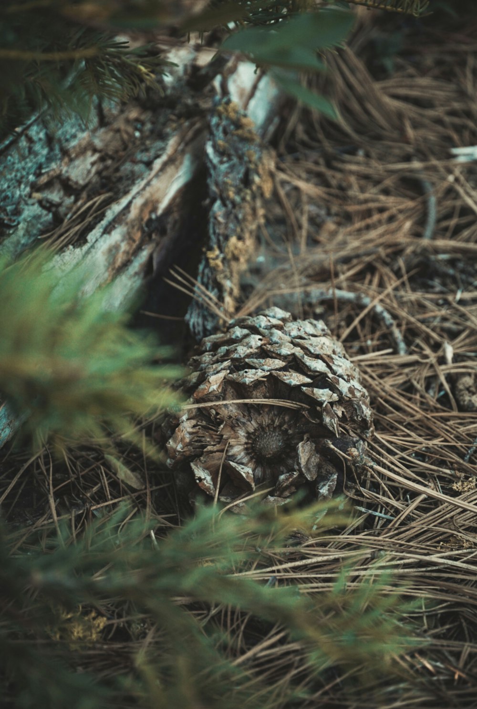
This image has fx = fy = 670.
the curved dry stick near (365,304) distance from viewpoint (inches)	11.4
